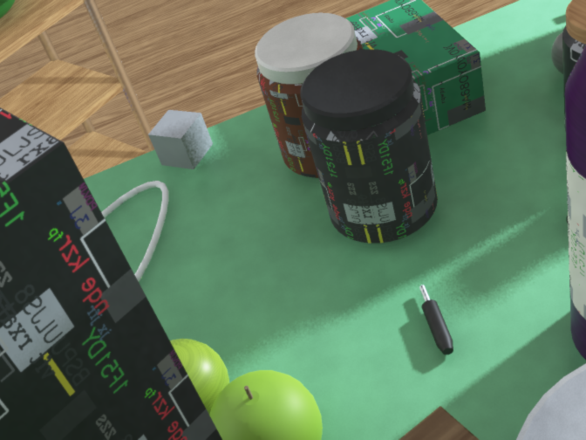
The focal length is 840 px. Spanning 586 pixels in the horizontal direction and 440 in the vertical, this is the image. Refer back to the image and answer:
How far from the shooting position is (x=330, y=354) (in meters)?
0.57

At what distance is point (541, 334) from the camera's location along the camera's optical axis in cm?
54.2

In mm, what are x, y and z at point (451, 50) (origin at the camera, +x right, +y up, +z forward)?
(128, 138, 687)

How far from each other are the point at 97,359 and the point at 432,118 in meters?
0.47

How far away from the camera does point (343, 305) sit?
1.964 feet

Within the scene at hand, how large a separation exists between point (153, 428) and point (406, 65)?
33.7 cm

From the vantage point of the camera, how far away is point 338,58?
60.2 cm

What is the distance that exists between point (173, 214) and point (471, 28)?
340 mm

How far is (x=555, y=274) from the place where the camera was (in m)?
0.57

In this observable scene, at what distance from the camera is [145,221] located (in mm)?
719

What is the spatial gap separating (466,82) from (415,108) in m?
0.14

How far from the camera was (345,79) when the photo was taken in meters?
0.58

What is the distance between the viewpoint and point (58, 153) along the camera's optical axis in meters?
0.25

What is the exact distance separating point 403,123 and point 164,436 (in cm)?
30.2

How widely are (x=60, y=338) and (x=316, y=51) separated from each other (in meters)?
0.41

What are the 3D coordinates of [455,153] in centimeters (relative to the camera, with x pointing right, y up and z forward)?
(13.2, 5.4, 68.7)

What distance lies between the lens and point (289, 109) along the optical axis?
65.3 centimetres

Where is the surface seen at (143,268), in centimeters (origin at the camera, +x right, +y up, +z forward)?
(-11.9, -3.9, 66.9)
